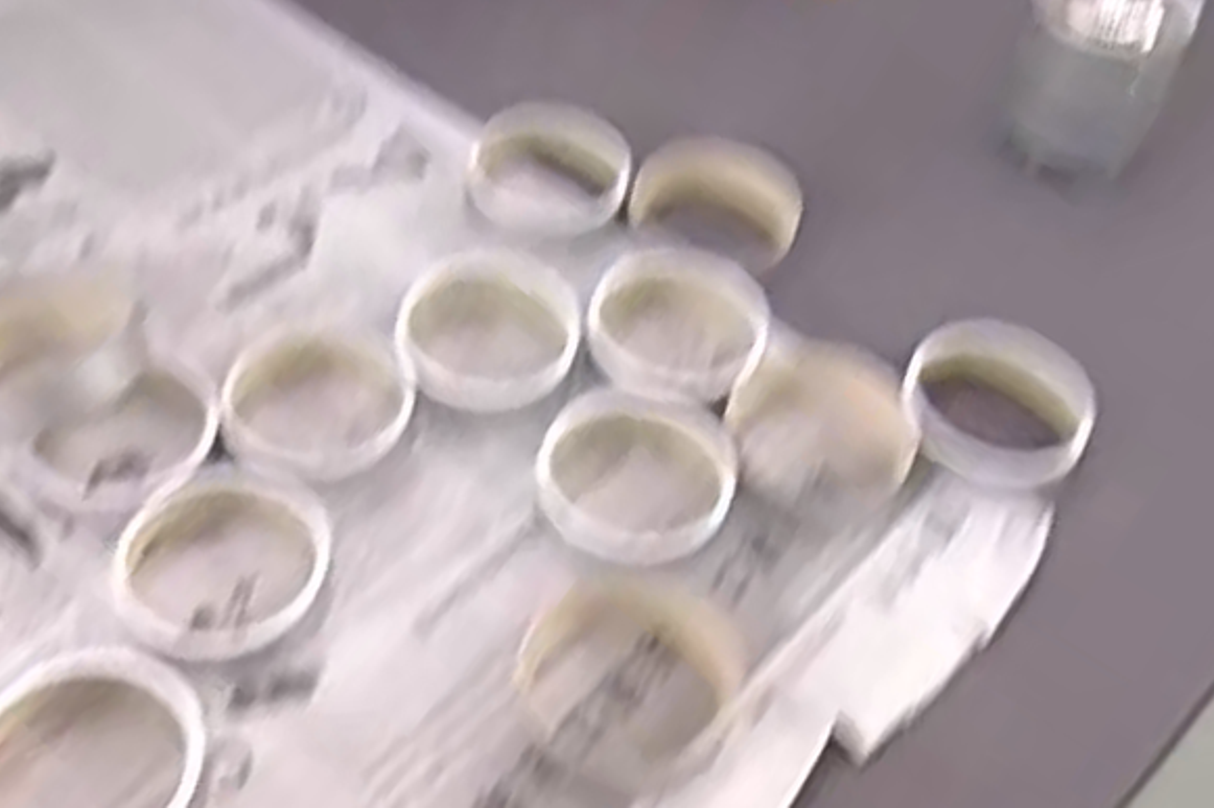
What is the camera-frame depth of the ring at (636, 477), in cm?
49.5
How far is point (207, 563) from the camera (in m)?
0.453
